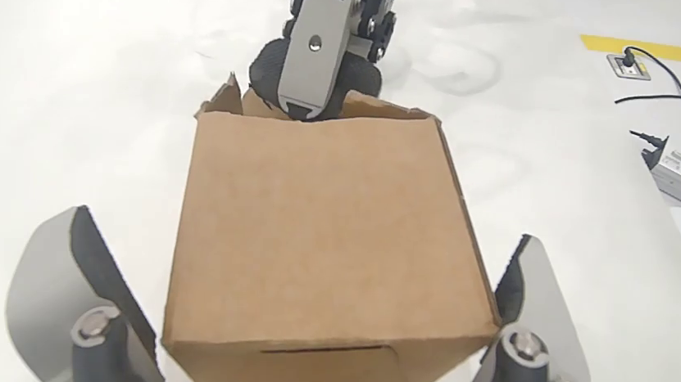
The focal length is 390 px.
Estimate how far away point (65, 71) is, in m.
0.270
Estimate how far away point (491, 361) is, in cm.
8.3
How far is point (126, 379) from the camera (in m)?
0.071
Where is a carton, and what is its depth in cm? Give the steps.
Position in the image: (318, 239)
Edge pixels: (177, 237), (486, 271)
Size in the image = √((486 − 177)² + (271 − 237)²) = 311 px
Physical size ≈ 8.0 cm
Depth = focal length × physical size / size in the image = 390 × 8.0 / 311 = 10.0 cm
